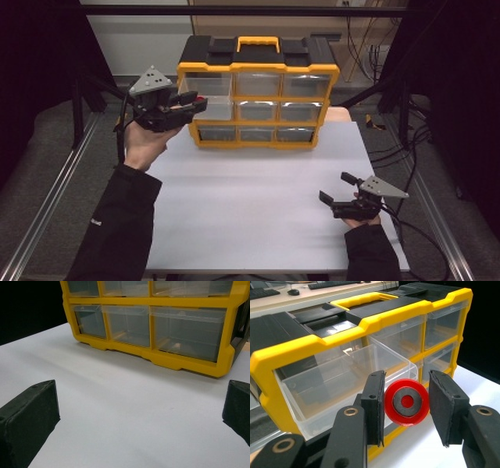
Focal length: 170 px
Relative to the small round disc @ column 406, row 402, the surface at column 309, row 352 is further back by 0.105 metres.
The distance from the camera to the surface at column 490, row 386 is 0.533 metres.
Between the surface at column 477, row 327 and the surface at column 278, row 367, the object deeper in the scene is the surface at column 477, row 327.
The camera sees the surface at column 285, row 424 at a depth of 0.214 metres.
